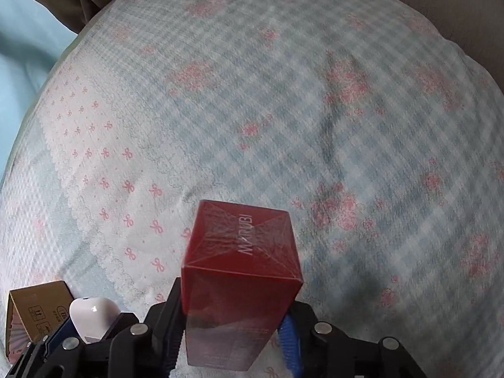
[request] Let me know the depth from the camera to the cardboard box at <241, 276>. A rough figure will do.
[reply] 0.08 metres, roughly.
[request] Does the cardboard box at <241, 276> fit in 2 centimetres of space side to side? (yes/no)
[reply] No.
